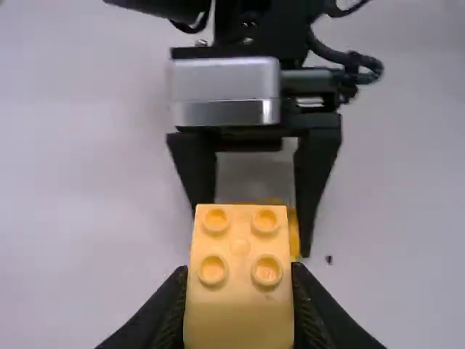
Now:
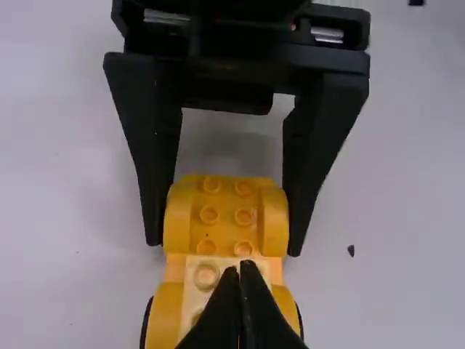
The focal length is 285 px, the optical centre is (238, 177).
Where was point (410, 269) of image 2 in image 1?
[381, 275]
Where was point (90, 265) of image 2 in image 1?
[139, 265]
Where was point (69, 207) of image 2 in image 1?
[126, 225]
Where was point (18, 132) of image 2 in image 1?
[94, 172]
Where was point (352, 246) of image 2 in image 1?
[329, 257]
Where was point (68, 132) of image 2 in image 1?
[125, 171]
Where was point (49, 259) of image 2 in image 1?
[114, 260]
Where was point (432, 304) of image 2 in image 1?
[396, 304]
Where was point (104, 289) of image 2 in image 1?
[148, 281]
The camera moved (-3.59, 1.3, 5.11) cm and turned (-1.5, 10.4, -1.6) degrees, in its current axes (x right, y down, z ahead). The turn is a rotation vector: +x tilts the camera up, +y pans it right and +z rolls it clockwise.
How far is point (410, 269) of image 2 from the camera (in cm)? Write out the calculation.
Match in image 1: (381, 275)
Lens distortion: small
With the camera's turn undone = (381, 275) rotated by (1.5, -10.4, 1.6) degrees = (318, 263)
Disparity in x = 318 - 410 = -92 px
Pixels from centre = 318 - 238 = 80 px
Depth = (focal length * move right - pixels from centre * move ahead) / disparity = (285 * (-3.59) - 80 * 5.11) / (-92) = (-1023.15 - 408.8) / (-92) = -1431.95 / (-92) = 15.6 cm
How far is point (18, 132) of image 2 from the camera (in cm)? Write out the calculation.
Match in image 1: (94, 172)
Lens distortion: small
With the camera's turn undone = (94, 172) rotated by (1.5, -10.4, 1.6) degrees = (22, 158)
Disparity in y = 158 - 132 = 26 px
Pixels from centre = 158 - 177 = -19 px
Depth = (focal length * move down - pixels from centre * move ahead) / disparity = (285 * 1.3 - (-19) * 5.11) / 26 = (370.5 - (-97.09)) / 26 = 467.59 / 26 = 18.0 cm
